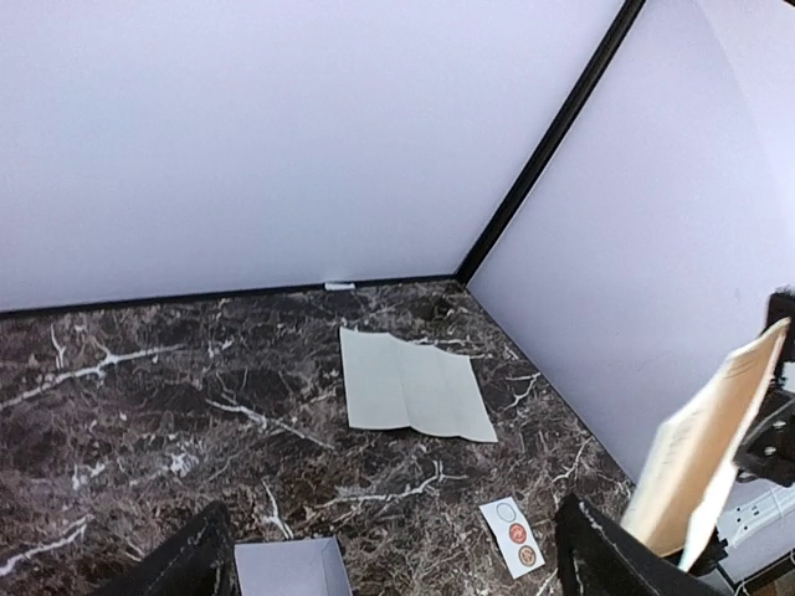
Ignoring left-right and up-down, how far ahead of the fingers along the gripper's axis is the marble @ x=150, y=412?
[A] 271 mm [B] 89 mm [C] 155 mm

[A] 271 mm

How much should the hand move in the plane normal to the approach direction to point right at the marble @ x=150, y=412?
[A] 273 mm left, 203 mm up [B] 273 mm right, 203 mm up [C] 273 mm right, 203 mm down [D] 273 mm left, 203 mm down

[D] 273 mm left, 203 mm down

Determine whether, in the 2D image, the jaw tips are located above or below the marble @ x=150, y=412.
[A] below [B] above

[A] below

